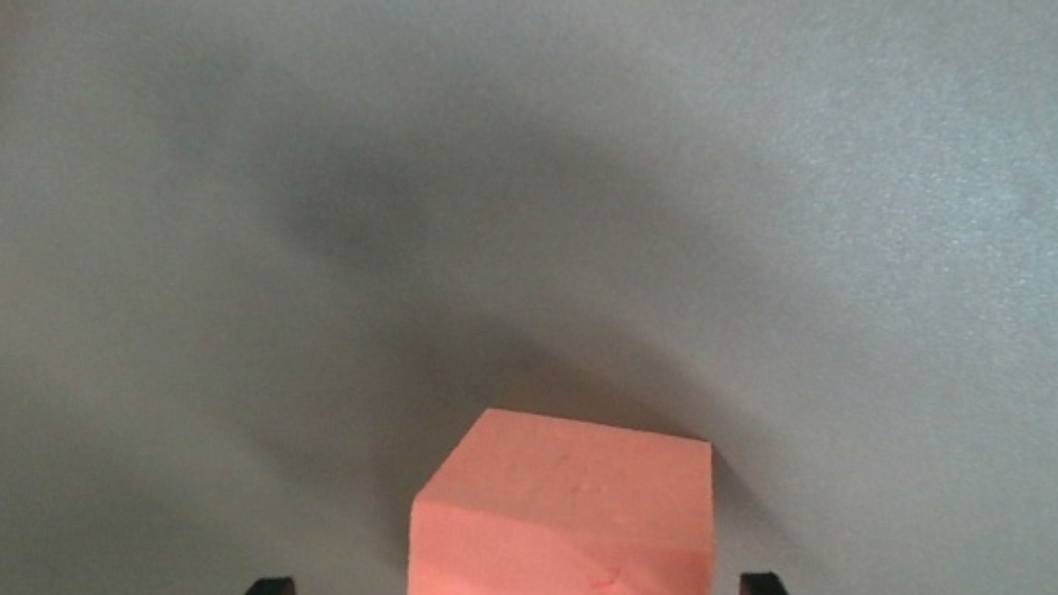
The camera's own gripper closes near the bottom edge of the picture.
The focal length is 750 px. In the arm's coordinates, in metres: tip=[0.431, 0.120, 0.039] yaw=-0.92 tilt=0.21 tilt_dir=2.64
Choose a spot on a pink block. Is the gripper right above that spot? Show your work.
Pink block: pixel (562, 532)
Where the gripper would land: (520, 584)
Error right in the picture ≈ 0.011 m
Error up in the picture ≈ 0.018 m
Picture right, in the arm's axes = (cos(yaw), sin(yaw)) = (cos(-0.92), sin(-0.92)) = (0.606, -0.796)
Picture up, in the arm's axes = (-sin(yaw), cos(yaw)) = (0.796, 0.606)
Move = error right · picture right + error up · picture up = 0.011 · (0.606, -0.796) + 0.018 · (0.796, 0.606) = (0.021, 0.002) m
Goal = tip + move = (0.431, 0.120) + (0.021, 0.002) = (0.452, 0.122) m
Distance to move = √(0.021² + 0.002²) = 0.021 m
Lined up (within 0.02 m)? 0.021 ≥ 0.02, so no
